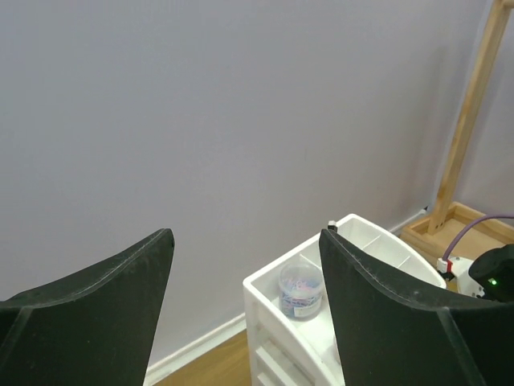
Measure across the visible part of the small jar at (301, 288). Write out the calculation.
Actual span: about 8.5 cm
Edge pixels: (301, 256), (301, 319)
Span in pixels = 319 - 256 = 63 px
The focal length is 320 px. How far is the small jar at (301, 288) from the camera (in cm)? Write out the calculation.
Depth = focal length * actual span / span in pixels = 320 * 8.5 / 63 = 43.2 cm
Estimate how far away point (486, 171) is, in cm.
85.6
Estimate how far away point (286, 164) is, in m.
0.581
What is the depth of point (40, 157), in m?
0.357
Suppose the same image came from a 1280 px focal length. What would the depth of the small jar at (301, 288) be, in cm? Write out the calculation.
Depth = focal length * actual span / span in pixels = 1280 * 8.5 / 63 = 172.7 cm
